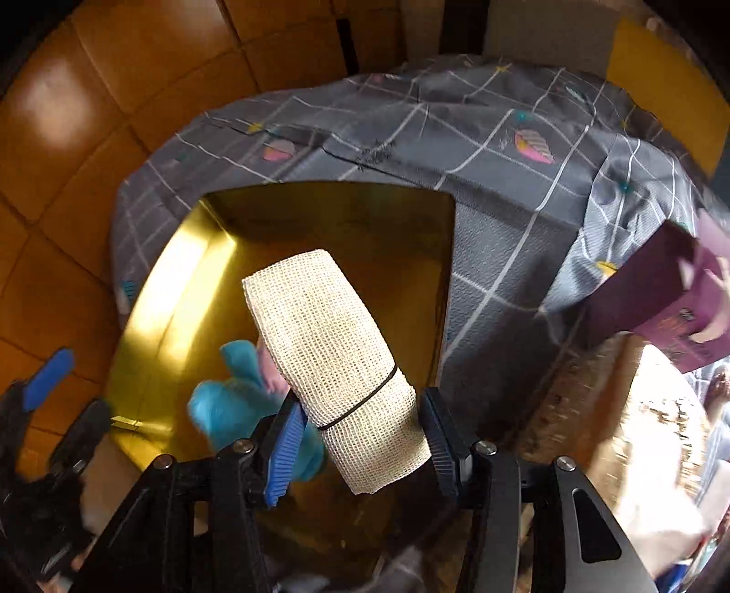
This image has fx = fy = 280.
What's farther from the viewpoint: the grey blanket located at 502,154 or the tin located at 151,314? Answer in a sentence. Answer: In this photo, of the grey blanket located at 502,154 and the tin located at 151,314, the more distant one is the grey blanket.
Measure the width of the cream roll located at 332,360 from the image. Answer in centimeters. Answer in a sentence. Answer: The real width of the cream roll located at 332,360 is roughly 4.1 centimeters.
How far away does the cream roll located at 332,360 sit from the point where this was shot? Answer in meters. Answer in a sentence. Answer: Along the camera's viewing axis, the cream roll located at 332,360 is 0.105 meters out.
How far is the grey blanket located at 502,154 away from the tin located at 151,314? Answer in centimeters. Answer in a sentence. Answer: The actual distance between the grey blanket located at 502,154 and the tin located at 151,314 is close to 45.4 centimeters.
